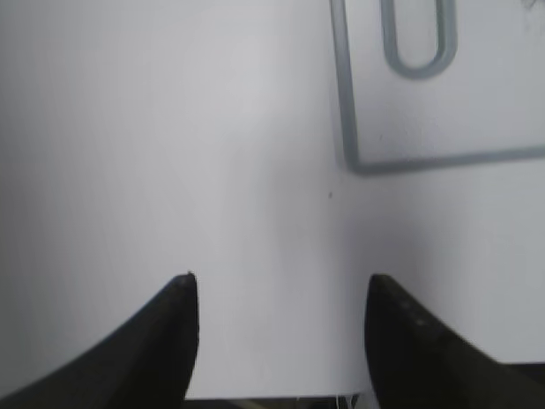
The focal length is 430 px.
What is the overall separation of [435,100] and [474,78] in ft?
0.081

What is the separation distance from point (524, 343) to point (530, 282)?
0.045 metres

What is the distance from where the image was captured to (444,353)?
0.265ft

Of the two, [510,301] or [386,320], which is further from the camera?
[510,301]

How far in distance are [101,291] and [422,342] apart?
0.271 m

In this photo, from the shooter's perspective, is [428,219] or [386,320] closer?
[386,320]

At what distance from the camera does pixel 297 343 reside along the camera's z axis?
1.022 feet

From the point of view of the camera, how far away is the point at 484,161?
0.267 metres

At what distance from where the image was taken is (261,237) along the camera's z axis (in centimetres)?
29.2

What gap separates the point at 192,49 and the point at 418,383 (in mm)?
233

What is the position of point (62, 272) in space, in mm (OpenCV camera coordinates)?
(-147, 48, 306)

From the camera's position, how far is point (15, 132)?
0.924 feet

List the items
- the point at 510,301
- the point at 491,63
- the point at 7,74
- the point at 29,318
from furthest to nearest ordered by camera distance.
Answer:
1. the point at 29,318
2. the point at 510,301
3. the point at 7,74
4. the point at 491,63

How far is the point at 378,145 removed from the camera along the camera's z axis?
268 mm

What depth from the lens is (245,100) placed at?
0.269 metres

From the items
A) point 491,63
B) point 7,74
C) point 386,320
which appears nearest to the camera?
point 386,320

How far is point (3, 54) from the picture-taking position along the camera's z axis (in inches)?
10.60

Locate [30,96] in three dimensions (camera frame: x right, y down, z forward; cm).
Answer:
(-15.3, -6.8, 27.5)

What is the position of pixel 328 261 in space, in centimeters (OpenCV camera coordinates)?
(3.8, 3.8, 29.4)

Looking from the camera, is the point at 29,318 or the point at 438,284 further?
the point at 29,318

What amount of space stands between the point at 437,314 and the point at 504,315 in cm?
4.4

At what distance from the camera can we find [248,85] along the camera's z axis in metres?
0.266

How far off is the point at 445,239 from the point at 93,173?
235mm
